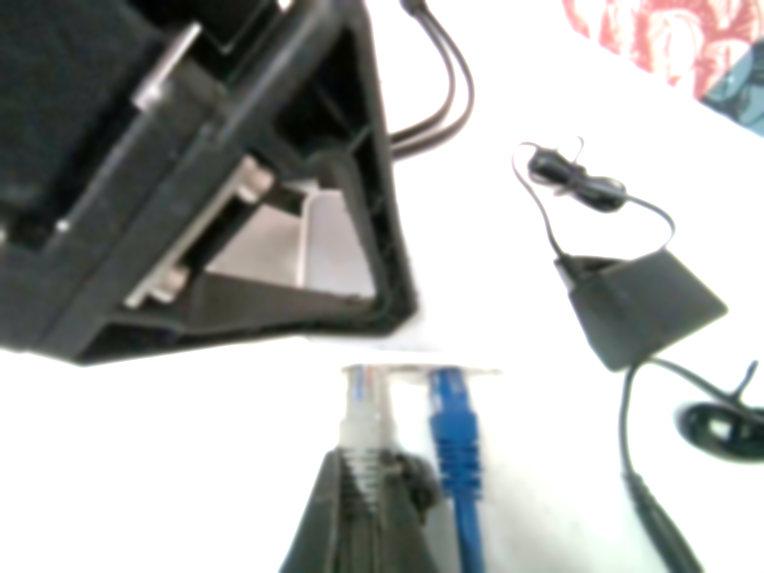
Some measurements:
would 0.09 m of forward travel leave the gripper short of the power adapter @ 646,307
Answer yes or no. no
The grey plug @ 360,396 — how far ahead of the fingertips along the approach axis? 0.010 m
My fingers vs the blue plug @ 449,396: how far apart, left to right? right by 0.030 m
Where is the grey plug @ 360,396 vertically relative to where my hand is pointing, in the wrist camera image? up by 0.015 m
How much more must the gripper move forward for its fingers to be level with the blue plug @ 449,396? 0.013 m
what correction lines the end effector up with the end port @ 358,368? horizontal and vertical right by 0.001 m, up by 0.019 m
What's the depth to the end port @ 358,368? 0.101 m
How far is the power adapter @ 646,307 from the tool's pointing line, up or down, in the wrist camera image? up by 0.023 m
